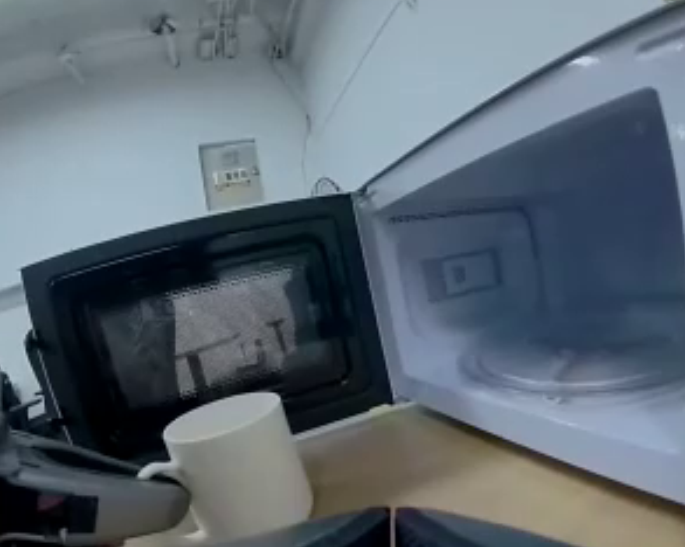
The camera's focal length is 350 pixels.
**Could you check which is nearer to the camera, the spot at pixel 464,543 or the spot at pixel 559,524?**
The spot at pixel 464,543.

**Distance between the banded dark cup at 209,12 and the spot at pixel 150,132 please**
Can't see any banded dark cup.

**At which pixel can you see the cup, and how far away, in m?**
234,461, 0.187 metres

